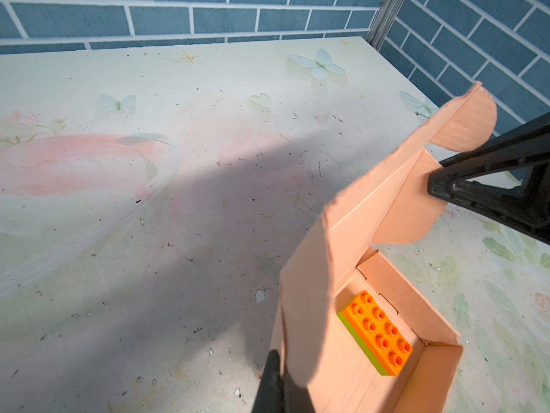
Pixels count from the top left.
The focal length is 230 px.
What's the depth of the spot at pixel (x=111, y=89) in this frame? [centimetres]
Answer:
It's roughly 32.6 centimeters from the lens.
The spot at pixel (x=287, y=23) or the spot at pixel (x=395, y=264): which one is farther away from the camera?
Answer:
the spot at pixel (x=287, y=23)
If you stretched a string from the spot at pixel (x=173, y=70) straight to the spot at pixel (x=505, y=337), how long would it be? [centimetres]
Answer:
Close to 55.7 centimeters.
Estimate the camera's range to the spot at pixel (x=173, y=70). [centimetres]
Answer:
Roughly 37.5 centimeters.
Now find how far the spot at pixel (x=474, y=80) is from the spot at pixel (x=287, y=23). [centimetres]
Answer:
roughly 42.1 centimeters
